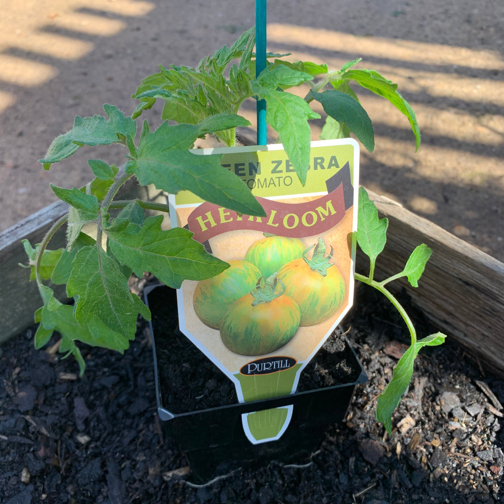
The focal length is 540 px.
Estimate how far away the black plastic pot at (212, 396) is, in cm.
30.5
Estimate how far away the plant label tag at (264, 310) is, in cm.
26.5
